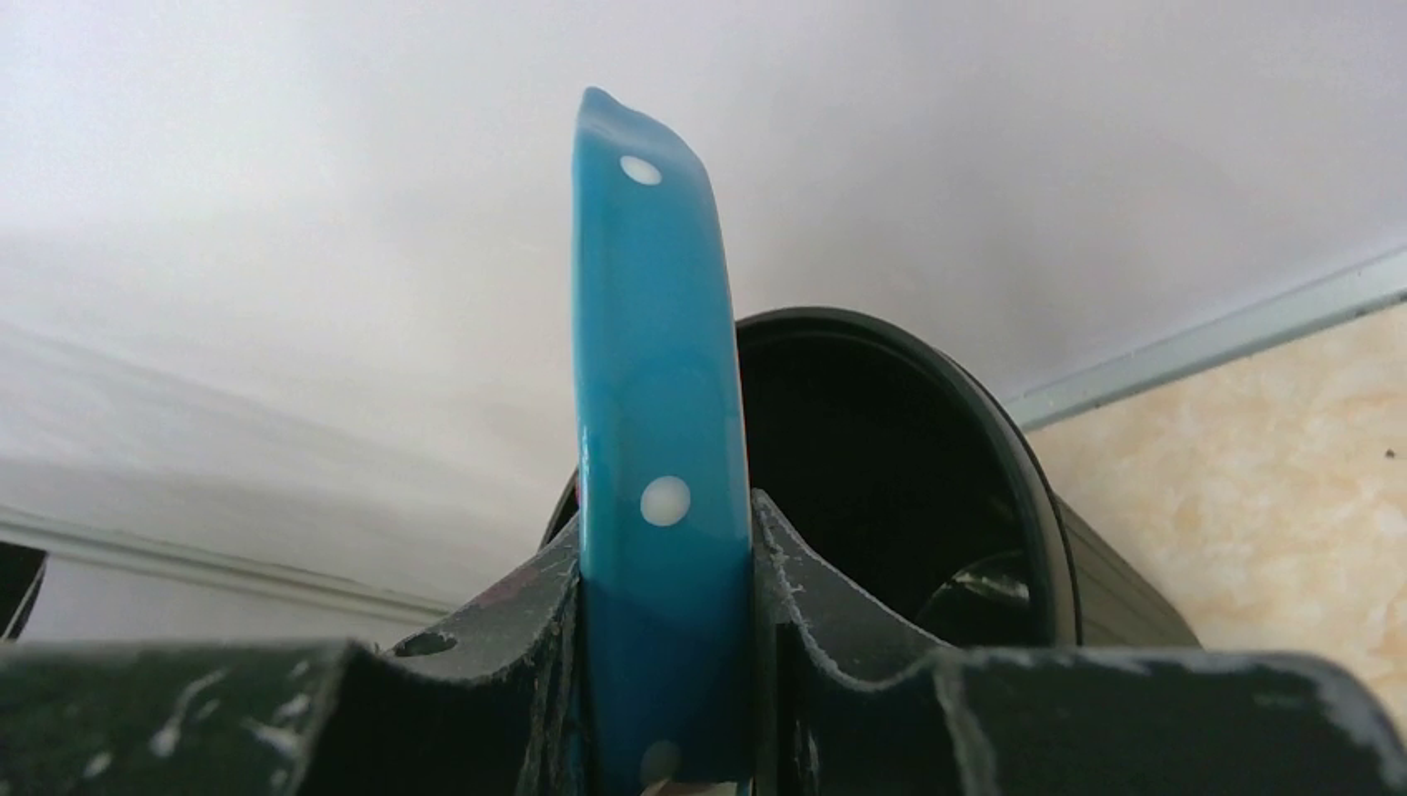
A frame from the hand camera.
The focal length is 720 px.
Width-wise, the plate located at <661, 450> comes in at 2.5 cm.
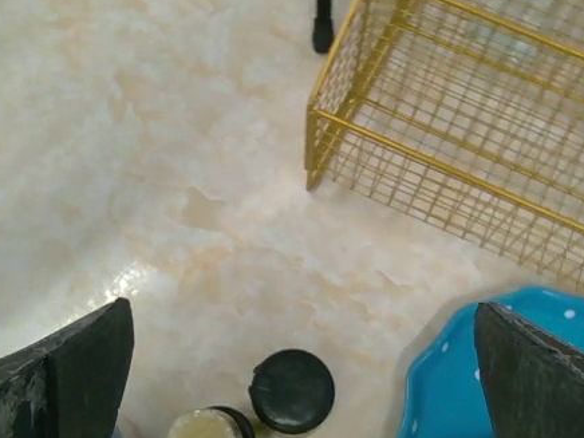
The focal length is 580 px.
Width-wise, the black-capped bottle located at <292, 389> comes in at 4.1 cm.
